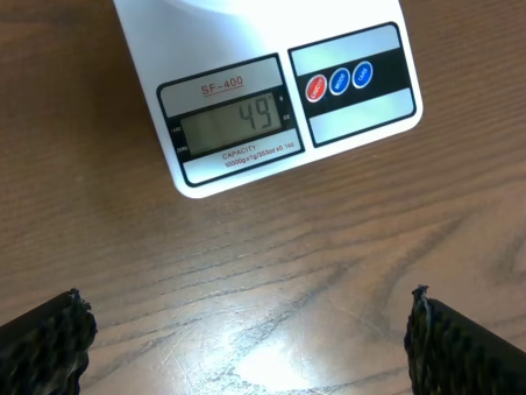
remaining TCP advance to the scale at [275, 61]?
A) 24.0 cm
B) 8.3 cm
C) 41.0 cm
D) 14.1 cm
D

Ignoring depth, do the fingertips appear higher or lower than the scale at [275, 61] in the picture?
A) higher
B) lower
B

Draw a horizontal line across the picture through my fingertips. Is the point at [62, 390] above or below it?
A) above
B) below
B

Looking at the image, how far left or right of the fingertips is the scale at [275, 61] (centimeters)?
1.2 cm to the right

